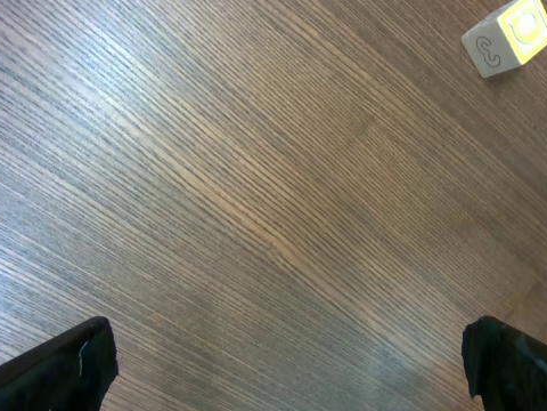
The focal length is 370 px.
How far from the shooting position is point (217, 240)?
0.203 metres

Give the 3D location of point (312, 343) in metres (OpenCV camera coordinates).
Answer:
(0.023, 0.081, 0.217)

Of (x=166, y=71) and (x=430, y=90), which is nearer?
(x=166, y=71)

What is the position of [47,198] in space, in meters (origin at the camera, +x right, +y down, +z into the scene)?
(-0.110, -0.004, 0.186)

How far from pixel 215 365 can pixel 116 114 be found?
14.4cm

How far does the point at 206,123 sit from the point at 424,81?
13.2 centimetres

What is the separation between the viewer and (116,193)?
19.2cm

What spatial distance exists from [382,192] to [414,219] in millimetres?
28

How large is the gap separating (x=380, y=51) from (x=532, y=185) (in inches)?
5.45

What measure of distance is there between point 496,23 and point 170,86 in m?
0.179

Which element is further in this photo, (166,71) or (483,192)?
(483,192)

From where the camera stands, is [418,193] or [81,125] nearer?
[81,125]

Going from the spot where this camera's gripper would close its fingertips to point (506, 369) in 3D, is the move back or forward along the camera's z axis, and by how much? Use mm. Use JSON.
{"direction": "back", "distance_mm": 17}

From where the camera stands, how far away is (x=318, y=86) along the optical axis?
8.15 inches

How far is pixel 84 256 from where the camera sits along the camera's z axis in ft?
0.628

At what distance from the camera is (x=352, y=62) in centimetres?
21.0

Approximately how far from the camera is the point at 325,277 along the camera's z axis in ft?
0.708

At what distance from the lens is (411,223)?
0.223 m

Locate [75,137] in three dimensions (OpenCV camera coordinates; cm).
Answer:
(-9.7, -3.3, 18.7)

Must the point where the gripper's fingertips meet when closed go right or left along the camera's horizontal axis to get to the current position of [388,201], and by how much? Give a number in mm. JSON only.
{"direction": "right", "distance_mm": 64}

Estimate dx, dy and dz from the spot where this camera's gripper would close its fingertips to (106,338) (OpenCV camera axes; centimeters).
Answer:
(-4.7, -0.1, 0.0)

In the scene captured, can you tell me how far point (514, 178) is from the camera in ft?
0.770

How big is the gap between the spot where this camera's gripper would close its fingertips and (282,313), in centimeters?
12.1

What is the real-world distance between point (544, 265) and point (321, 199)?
0.557 ft

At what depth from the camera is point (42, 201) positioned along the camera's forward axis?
186mm
